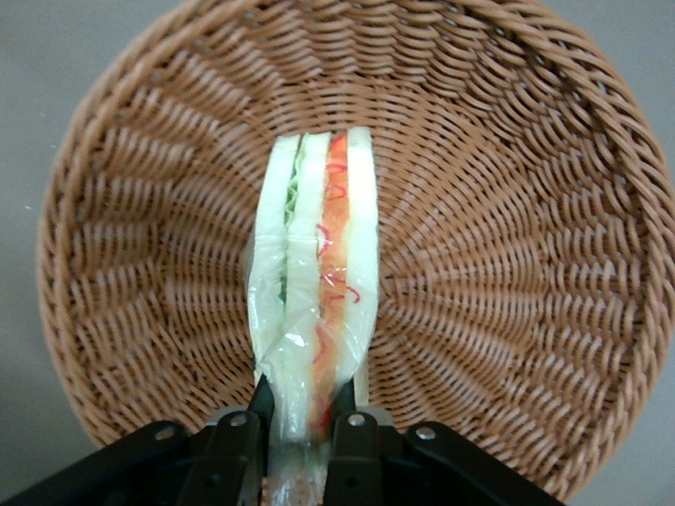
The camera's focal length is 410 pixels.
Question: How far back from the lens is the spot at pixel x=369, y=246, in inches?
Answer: 6.1 inches, roughly.

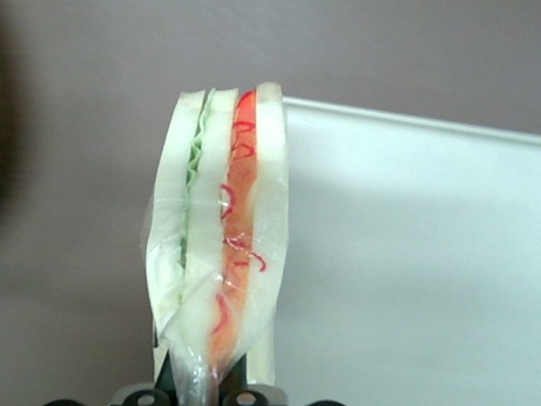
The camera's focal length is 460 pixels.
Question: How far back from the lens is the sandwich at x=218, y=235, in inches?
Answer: 6.2 inches, roughly.

